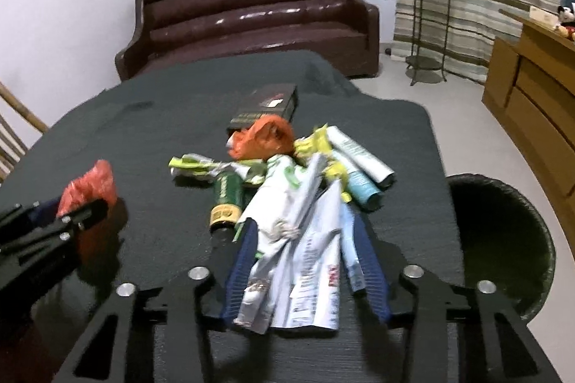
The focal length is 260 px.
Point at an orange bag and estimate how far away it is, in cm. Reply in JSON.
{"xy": [263, 134], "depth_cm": 20.6}
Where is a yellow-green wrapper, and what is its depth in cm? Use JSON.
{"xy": [193, 166], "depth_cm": 21.0}
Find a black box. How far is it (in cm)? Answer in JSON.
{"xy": [266, 105], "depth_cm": 26.4}
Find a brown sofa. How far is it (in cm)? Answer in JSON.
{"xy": [251, 13], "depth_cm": 172.0}
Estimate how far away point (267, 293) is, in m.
0.128
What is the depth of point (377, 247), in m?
0.087
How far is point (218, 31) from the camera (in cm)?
172.2
